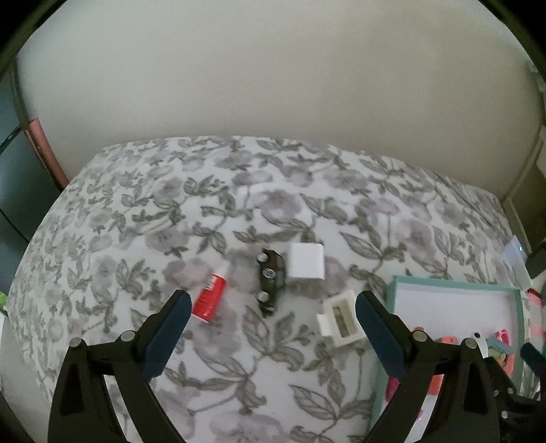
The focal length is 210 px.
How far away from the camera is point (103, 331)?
19.3cm

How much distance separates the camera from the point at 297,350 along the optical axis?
0.619ft

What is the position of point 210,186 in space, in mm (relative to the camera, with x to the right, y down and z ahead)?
(-104, -80, 337)

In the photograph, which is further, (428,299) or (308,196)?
(308,196)

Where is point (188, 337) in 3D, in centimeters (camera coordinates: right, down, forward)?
(-9.3, 11.4, 19.9)

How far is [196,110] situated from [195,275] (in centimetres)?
41.1

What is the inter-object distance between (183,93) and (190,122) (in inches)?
3.27

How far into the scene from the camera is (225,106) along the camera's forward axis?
1.338ft

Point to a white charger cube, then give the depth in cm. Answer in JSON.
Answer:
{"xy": [305, 264], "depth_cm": 21.8}

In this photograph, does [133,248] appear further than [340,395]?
Yes

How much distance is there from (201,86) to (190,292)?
1.453 feet

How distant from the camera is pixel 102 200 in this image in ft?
1.16

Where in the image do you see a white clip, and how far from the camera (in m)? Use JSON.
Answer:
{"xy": [341, 323], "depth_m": 0.179}

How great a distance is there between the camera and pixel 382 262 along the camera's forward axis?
23.8cm

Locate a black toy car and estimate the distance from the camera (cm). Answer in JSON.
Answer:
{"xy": [269, 279], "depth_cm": 20.4}

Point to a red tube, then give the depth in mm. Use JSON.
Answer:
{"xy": [209, 298], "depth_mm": 207}

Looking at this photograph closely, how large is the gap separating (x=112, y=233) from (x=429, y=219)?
54.0 centimetres

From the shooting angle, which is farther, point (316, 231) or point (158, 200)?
point (158, 200)

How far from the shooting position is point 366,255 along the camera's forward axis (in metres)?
0.25

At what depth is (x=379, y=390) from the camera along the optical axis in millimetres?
141

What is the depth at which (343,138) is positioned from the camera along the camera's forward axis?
1.314ft
